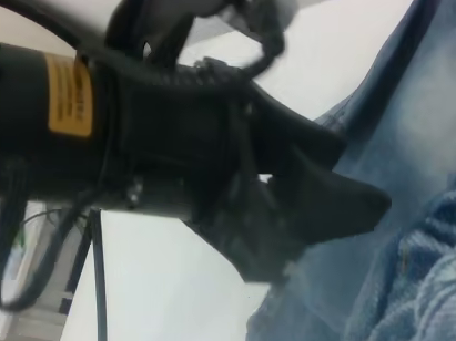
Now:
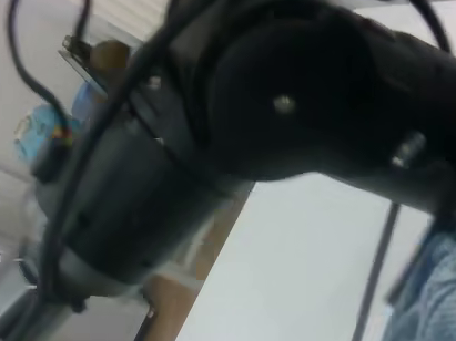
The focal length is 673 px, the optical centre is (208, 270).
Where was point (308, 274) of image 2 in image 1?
[140, 293]
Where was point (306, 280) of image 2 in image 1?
[139, 299]
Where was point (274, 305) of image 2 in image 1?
[117, 328]
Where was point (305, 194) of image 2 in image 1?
[132, 224]
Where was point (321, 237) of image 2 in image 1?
[146, 258]
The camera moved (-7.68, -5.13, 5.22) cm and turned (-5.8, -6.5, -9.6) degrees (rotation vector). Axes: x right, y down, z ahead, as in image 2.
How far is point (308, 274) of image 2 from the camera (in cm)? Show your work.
Same point in image 1: (140, 293)
Lens distortion: small
Without the rotation = (140, 293) rotated by (5.8, 6.5, 9.6) degrees = (219, 220)
Parallax in x = 219 - 308 = -89 px
Pixels from centre = 219 - 208 = 11 px
Depth = (focal length × move right - pixels from centre × move ahead) / parallax = (673 × (-7.68) - 11 × 5.22) / (-89) = (-5168.64 - 57.42) / (-89) = -5226.06 / (-89) = 58.7 cm
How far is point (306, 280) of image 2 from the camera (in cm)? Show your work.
Same point in image 1: (139, 299)
Lens distortion: small
Without the rotation = (139, 299) rotated by (5.8, 6.5, 9.6) degrees = (217, 226)
Parallax in x = 217 - 306 = -89 px
Pixels from centre = 217 - 208 = 9 px
Depth = (focal length × move right - pixels from centre × move ahead) / parallax = (673 × (-7.68) - 9 × 5.22) / (-89) = (-5168.64 - 46.98) / (-89) = -5215.62 / (-89) = 58.6 cm
